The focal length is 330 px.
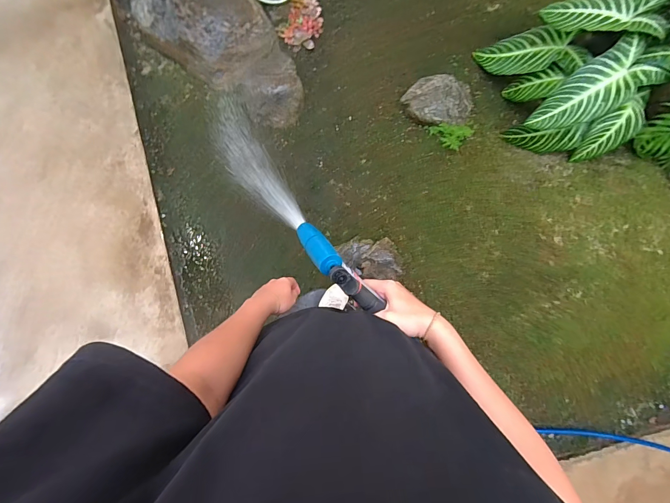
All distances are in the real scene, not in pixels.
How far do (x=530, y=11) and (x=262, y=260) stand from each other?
1.265 metres

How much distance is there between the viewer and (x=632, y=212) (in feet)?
3.138

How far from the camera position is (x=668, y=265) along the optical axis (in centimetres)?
95.4

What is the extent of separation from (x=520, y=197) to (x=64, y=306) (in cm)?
163.3

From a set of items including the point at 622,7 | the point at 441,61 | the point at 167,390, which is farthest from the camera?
the point at 441,61

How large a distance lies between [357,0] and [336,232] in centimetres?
89.4

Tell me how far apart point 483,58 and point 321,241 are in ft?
3.677

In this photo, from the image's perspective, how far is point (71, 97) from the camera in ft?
4.172

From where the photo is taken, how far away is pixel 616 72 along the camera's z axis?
2.959ft

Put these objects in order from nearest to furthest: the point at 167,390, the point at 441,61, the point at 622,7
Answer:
the point at 167,390
the point at 622,7
the point at 441,61

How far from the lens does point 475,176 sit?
3.656 ft

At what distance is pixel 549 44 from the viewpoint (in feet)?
3.347

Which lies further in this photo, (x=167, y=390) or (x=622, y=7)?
(x=622, y=7)

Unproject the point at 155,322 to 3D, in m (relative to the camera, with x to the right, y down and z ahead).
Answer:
(-0.659, 0.261, 1.214)

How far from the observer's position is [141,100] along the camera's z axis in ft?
4.221

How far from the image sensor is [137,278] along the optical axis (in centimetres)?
122.7

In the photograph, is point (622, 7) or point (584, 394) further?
point (584, 394)

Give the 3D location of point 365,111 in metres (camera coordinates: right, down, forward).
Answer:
(0.115, -0.526, 1.236)

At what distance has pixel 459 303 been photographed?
1120 millimetres

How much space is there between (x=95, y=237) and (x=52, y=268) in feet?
0.605

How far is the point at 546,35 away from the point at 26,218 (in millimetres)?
1908

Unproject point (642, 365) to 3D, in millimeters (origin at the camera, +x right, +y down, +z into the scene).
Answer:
(998, 371, 1068)
